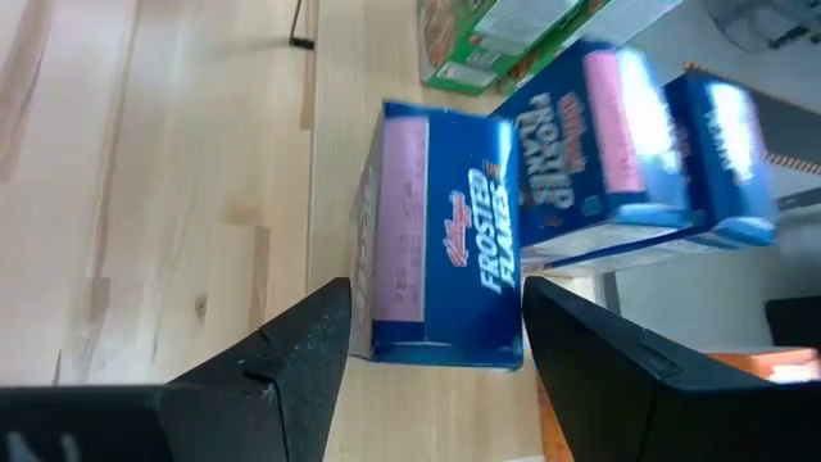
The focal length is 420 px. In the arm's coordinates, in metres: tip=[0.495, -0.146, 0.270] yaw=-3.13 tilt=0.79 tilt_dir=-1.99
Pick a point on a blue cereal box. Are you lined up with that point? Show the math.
Blue cereal box: pixel (434, 262)
Where the gripper would land if lowered straight down: (449, 300)
Offset right in the image ≈ -0.008 m
Offset up in the image ≈ 0.008 m
Image right, in the arm's axes = (cos(yaw), sin(yaw)) = (cos(-3.13), sin(-3.13)) = (-1.000, -0.012)
Image up, in the arm's axes = (-sin(yaw), cos(yaw)) = (0.012, -1.000)
Move = offset right × image right + offset up × image up = -0.008 × (-1.000, -0.012) + 0.008 × (0.012, -1.000) = (0.008, -0.008) m
New position = tip + move = (0.495, -0.146) + (0.008, -0.008) = (0.503, -0.154) m
Length of the move = √(0.008² + (-0.008)²) = 0.011 m
Lined up (within 0.02 m)? 0.011 < 0.02, so yes
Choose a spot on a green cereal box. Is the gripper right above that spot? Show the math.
Green cereal box: pixel (480, 34)
Where the gripper would land if lowered straight down: (449, 300)
Offset right in the image ≈ 0.051 m
Offset up in the image ≈ 0.155 m
Image right, in the arm's axes = (cos(yaw), sin(yaw)) = (cos(-3.13), sin(-3.13)) = (-1.000, -0.012)
Image up, in the arm's axes = (-sin(yaw), cos(yaw)) = (0.012, -1.000)
Move = offset right × image right + offset up × image up = 0.051 × (-1.000, -0.012) + 0.155 × (0.012, -1.000) = (-0.049, -0.156) m
New position = tip + move = (0.495, -0.146) + (-0.049, -0.156) = (0.446, -0.302) m
Length of the move = √((-0.049)² + (-0.156)²) = 0.164 m
Lined up (within 0.02 m)? 0.164 ≥ 0.02, so no
